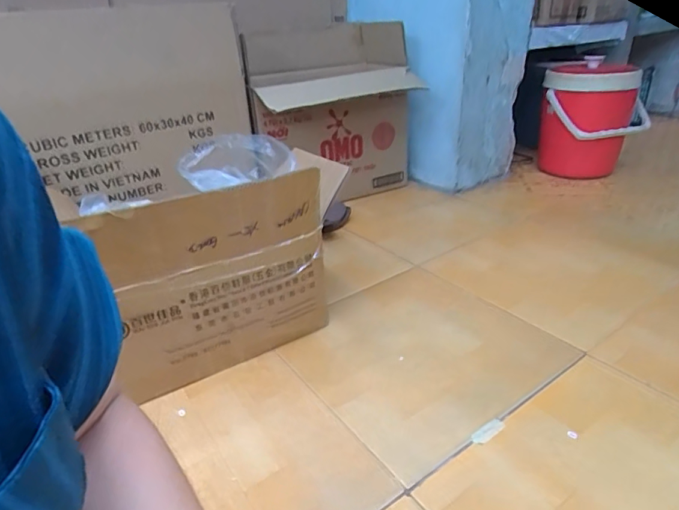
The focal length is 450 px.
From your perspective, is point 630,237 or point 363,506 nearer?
point 363,506

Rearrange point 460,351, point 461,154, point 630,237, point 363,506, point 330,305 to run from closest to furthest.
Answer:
point 363,506 < point 460,351 < point 330,305 < point 630,237 < point 461,154

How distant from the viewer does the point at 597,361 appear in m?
0.71

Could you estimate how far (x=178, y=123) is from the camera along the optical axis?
1.06 meters

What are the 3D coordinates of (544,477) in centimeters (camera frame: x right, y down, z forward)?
(25.2, 27.4, 55.7)

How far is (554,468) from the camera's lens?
0.57m

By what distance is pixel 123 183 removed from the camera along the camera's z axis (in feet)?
3.37

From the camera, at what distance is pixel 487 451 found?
0.59 meters

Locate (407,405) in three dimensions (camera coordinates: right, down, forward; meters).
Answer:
(0.100, 0.221, 0.669)

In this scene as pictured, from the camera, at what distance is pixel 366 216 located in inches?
49.89

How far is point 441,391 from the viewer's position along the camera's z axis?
0.69m

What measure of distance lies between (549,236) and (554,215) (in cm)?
14.1

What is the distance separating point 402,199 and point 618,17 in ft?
2.62

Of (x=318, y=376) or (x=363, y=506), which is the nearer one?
(x=363, y=506)

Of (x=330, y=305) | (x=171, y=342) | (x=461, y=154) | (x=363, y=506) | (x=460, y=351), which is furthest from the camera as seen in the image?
(x=461, y=154)

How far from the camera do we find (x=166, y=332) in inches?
26.49

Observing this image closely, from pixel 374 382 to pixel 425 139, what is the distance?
88.5 centimetres

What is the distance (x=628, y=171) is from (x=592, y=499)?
47.35 inches

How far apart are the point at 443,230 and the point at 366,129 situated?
1.317ft

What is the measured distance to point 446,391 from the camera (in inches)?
26.96

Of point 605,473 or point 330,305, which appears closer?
point 605,473

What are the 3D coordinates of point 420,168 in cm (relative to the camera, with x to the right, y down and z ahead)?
(25.9, -27.6, 144.1)

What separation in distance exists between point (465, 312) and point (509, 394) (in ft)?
0.69
